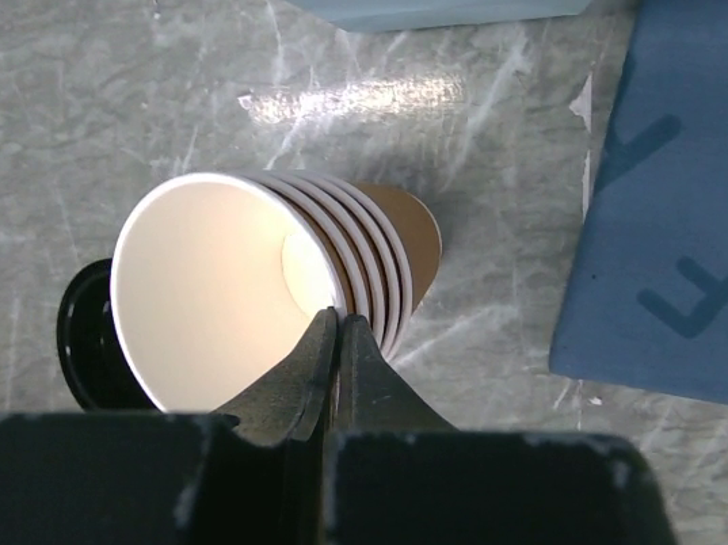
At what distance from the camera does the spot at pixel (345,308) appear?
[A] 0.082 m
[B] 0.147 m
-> B
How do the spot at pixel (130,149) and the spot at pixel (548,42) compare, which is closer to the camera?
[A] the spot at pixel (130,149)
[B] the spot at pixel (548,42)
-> B
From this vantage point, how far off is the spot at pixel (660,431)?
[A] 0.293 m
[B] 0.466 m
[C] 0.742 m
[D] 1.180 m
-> A
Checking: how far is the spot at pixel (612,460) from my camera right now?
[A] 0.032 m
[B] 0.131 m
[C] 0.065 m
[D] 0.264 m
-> A
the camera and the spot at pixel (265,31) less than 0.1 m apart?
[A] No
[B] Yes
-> A
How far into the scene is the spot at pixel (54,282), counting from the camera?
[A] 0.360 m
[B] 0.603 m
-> A
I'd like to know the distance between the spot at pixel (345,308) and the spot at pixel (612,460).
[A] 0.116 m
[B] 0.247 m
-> A
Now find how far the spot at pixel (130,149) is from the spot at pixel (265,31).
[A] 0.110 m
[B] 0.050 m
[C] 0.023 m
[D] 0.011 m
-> A
